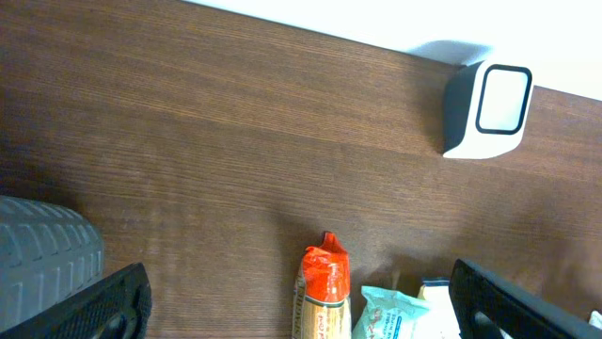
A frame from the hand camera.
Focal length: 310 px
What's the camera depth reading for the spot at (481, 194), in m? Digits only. 0.459
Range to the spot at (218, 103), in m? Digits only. 0.389
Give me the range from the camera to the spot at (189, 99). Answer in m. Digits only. 0.382
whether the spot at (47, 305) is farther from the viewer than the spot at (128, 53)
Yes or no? no
